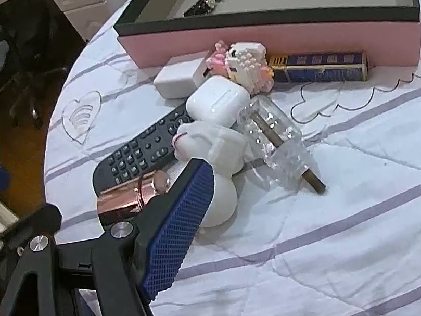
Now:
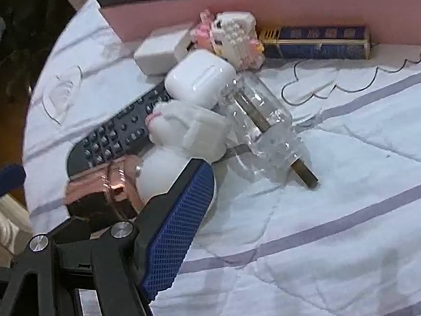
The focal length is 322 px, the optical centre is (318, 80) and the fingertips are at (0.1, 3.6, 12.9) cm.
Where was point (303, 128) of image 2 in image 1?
[311, 143]
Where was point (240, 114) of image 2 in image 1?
[256, 132]
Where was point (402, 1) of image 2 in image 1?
[393, 29]
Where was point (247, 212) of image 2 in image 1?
[265, 216]
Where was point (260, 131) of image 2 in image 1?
[274, 146]
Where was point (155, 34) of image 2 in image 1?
[172, 62]
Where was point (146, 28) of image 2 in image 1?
[164, 56]
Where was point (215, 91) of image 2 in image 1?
[233, 112]
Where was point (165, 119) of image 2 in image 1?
[191, 137]
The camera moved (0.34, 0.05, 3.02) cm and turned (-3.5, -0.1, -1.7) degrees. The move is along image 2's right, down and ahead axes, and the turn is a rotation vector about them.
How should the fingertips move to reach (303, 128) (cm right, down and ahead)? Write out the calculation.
Same point in image 1: (311, 143)
Lens distortion: small
Corrected for the turn = (311, 143) rotated by (3.5, 0.1, 1.7) degrees = (310, 123)
Shift in x = 310 − 303 = 7 px, too small to triangulate
Estimated depth ≈ 19.8 cm
Right of the camera = (x − centre x) × depth ÷ focal length = (303 − 318) × 19.8 ÷ 322 = -0.9 cm
Down from the camera = (y − centre y) × depth ÷ focal length = (128 − 80) × 19.8 ÷ 322 = 3.0 cm
From the fingertips = (right, down, depth) − fingertips = (-0.9, 3.0, 19.8) − (0.1, 3.6, 12.9) = (-1.0, -0.6, 6.9) cm
Would closing now pinch that exact spot? no
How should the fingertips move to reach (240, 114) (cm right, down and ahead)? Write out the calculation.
Same point in image 1: (256, 132)
Lens distortion: small
Corrected for the turn = (256, 132) rotated by (3.5, 0.1, 1.7) degrees = (256, 110)
Shift in x = 256 − 240 = 16 px
Pixels from centre = 256 − 318 = -62 px
Depth = (focal length × move right − pixels from centre × move ahead) ÷ shift = (322 × 0.34 − (-62) × 3.02) ÷ 16 = (109.48 − (-187.24)) ÷ 16 = 296.72 ÷ 16 = 18.5 cm
Right of the camera = (x − centre x) × depth ÷ focal length = (240 − 318) × 18.5 ÷ 322 = -4.5 cm
Down from the camera = (y − centre y) × depth ÷ focal length = (114 − 80) × 18.5 ÷ 322 = 2.0 cm
From the fingertips = (right, down, depth) − fingertips = (-4.5, 2.0, 18.5) − (0.1, 3.6, 12.9) = (-4.6, -1.6, 5.6) cm
Would closing now pinch that exact spot? no
